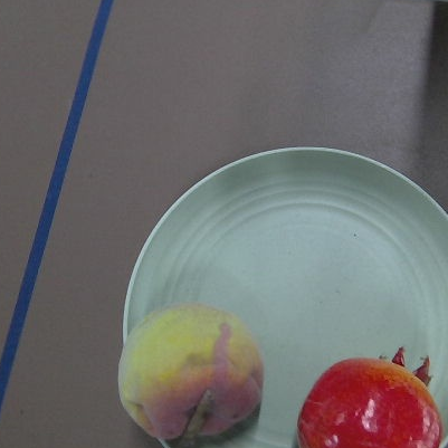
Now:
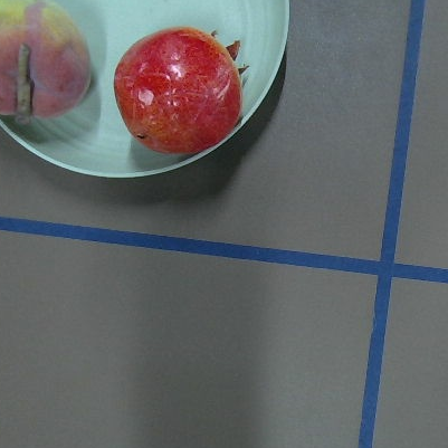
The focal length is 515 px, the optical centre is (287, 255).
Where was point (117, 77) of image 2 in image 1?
[308, 425]
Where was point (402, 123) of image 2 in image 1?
out of view
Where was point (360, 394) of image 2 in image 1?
out of view
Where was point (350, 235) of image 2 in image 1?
out of view
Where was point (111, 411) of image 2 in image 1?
out of view
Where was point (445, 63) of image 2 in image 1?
out of view
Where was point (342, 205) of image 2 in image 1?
out of view
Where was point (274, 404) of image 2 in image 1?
out of view
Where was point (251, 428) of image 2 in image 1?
out of view
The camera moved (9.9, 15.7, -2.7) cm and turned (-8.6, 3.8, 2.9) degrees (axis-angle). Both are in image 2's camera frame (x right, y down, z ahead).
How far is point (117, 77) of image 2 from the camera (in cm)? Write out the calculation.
In image 1: (308, 425)
Lens distortion: small
Without the rotation = (308, 425) rotated by (8.6, -3.8, -2.9) degrees = (280, 342)
Shift in y = 342 - 77 = 265 px
Pixels from centre = 342 - 255 = 87 px
Depth = (focal length * move down - pixels from centre * move ahead) / shift = (515 * 15.7 - 87 * (-2.7)) / 265 = (8085.5 - (-234.9)) / 265 = 8320.4 / 265 = 31.4 cm
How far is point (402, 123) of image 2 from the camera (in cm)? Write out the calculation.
In image 1: out of view, so can't triangulate
Depth by eye ~ 37.4 cm
